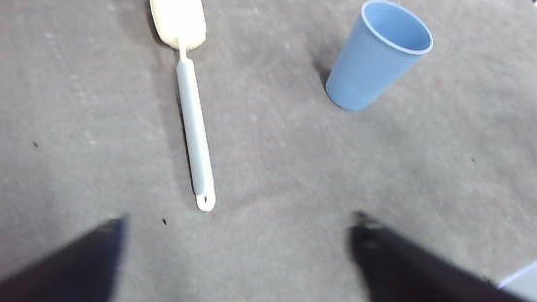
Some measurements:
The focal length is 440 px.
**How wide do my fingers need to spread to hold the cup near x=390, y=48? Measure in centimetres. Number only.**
6.9

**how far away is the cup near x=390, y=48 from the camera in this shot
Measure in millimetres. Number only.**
438

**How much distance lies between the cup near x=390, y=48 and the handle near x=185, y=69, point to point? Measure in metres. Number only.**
0.205

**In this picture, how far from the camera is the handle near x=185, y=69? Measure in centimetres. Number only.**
45.5

